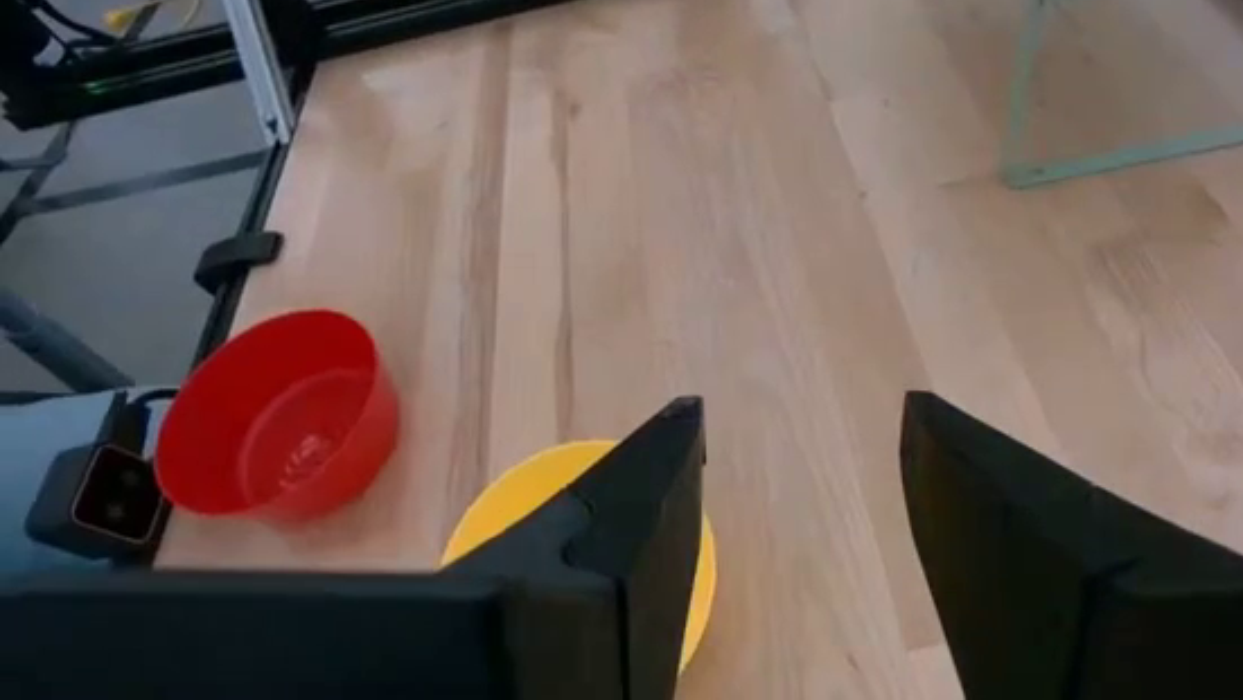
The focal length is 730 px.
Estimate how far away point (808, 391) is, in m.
0.381
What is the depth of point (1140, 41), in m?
0.495
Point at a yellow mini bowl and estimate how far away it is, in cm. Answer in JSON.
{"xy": [529, 484], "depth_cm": 33.3}
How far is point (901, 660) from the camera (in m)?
0.302
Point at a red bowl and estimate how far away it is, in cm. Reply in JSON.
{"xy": [278, 430], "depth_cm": 41.9}
